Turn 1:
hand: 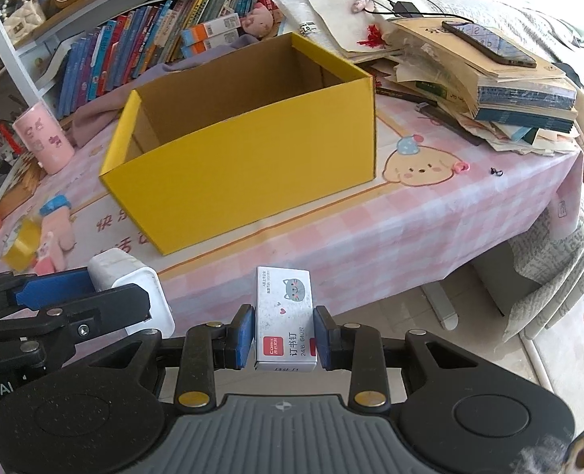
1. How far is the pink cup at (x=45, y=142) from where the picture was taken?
43.7 cm
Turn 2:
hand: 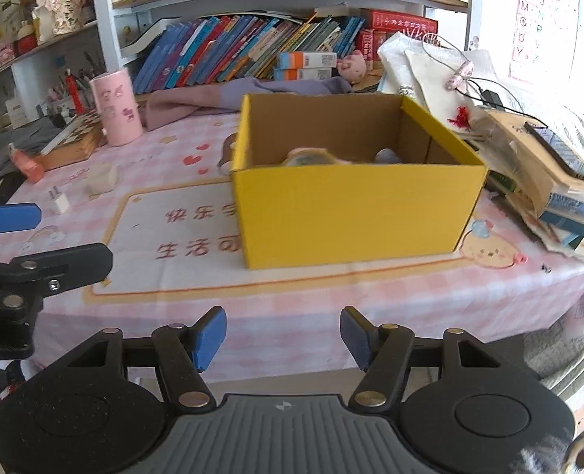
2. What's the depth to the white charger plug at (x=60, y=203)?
36.6 cm
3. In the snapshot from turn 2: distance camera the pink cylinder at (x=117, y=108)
48.4 cm
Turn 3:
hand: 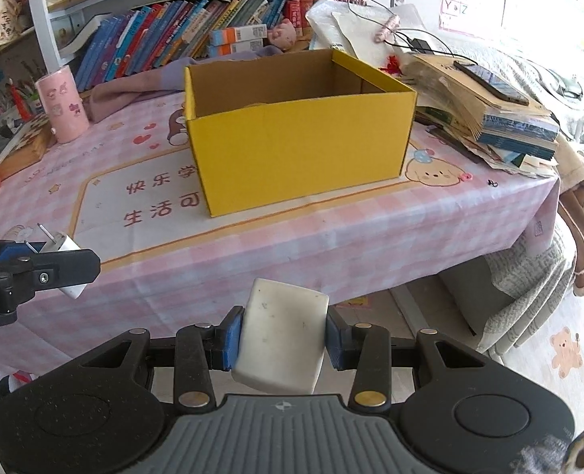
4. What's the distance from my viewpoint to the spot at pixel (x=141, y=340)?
7.9 cm
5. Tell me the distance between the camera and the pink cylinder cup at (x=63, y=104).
42.4 cm
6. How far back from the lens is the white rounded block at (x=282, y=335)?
12.0 cm
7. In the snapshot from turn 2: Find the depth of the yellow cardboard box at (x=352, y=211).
25.2 cm
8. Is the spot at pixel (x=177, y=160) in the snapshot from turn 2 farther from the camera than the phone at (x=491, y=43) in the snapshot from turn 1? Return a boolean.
true
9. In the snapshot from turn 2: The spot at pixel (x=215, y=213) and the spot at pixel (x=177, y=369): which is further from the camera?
the spot at pixel (x=215, y=213)
